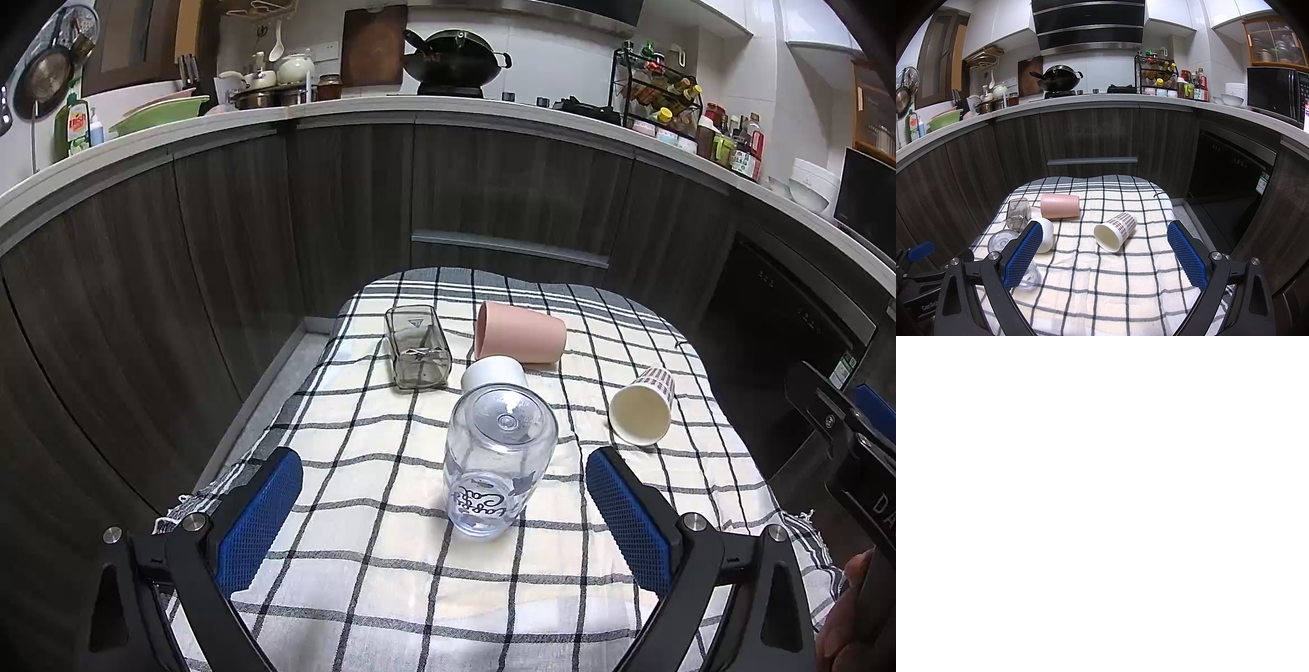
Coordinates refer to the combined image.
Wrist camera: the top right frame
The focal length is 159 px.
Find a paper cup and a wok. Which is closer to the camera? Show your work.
Paper cup: at (1115, 231), depth ≈ 30.8 cm
Wok: at (1058, 80), depth ≈ 89.3 cm
Compare the depths: 30.8 < 89.3
Closer: paper cup
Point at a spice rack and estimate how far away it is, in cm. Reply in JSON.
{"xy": [1157, 75], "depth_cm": 107.9}
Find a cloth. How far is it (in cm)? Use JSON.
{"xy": [1103, 297], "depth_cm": 23.2}
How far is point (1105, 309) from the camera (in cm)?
20.8
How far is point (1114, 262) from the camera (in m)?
0.305
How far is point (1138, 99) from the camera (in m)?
0.794
